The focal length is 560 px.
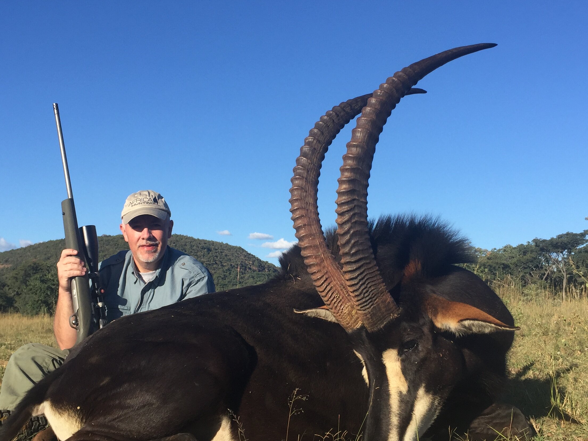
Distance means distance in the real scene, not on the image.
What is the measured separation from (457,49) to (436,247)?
1509 millimetres

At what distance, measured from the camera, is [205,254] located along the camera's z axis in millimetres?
36942

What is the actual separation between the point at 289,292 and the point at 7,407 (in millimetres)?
2747

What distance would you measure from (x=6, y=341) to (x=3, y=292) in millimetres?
26194

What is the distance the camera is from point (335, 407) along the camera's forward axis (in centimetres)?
404

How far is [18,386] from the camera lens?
4.91 m

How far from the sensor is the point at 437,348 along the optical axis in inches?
145

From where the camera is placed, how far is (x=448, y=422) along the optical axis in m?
4.19

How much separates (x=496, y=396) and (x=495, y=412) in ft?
0.41

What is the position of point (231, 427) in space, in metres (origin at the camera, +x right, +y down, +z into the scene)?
(-0.43, 1.41, 3.79)

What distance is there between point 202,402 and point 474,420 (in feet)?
6.64

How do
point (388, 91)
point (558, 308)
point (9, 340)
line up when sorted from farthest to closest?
point (9, 340) → point (558, 308) → point (388, 91)

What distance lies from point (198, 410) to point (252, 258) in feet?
118

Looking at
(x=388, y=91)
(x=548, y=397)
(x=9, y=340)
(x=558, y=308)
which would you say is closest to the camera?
(x=388, y=91)

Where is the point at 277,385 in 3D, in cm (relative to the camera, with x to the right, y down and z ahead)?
(-12, 117, 395)

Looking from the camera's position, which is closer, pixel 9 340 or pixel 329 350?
pixel 329 350

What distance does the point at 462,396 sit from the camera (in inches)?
162

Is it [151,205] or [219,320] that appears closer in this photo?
[219,320]

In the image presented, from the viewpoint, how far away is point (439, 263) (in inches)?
174

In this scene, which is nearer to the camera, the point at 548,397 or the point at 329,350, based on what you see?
the point at 329,350

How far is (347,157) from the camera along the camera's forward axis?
149 inches

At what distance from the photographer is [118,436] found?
3577 mm

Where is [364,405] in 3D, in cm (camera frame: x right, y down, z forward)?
(51, 135, 410)
